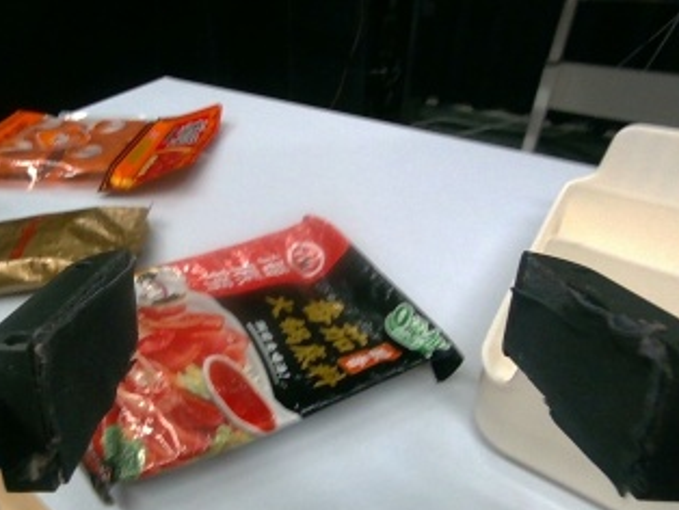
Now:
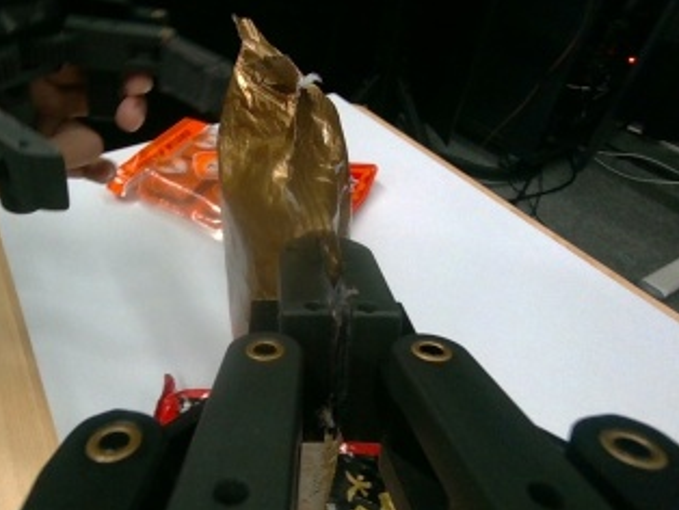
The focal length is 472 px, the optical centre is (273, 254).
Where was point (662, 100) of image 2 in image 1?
[443, 73]
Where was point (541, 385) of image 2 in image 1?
[415, 209]
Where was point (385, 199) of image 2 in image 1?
[238, 132]
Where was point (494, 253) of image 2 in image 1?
[344, 143]
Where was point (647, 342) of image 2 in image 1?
[481, 163]
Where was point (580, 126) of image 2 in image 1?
[390, 103]
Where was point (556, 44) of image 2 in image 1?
[348, 34]
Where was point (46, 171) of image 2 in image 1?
moved
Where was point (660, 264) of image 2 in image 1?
hidden
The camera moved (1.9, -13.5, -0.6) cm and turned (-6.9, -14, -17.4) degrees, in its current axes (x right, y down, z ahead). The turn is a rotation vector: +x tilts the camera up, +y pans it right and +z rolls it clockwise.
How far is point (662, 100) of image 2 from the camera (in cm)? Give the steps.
Same point in image 1: (443, 73)
Lens distortion: small
Corrected for the turn = (443, 73) rotated by (6.9, 14, 17.4) degrees = (671, 64)
Parallax in y = 64 - 100 = -36 px
Pixels from centre = 64 - 254 = -190 px
Depth = (focal length * move down - pixels from centre * move ahead) / parallax = (472 * (-13.5) - (-190) * (-0.6)) / (-36) = (-6372 - 114) / (-36) = -6486 / (-36) = 180.2 cm
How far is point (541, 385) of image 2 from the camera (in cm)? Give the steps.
Same point in image 1: (415, 209)
Lens distortion: small
Corrected for the turn = (415, 209) rotated by (6.9, 14, 17.4) degrees = (573, 212)
Parallax in y = 212 - 385 = -173 px
Pixels from centre = 212 - 254 = -42 px
Depth = (focal length * move down - pixels from centre * move ahead) / parallax = (472 * (-13.5) - (-42) * (-0.6)) / (-173) = (-6372 - 25.2) / (-173) = -6397.2 / (-173) = 37.0 cm
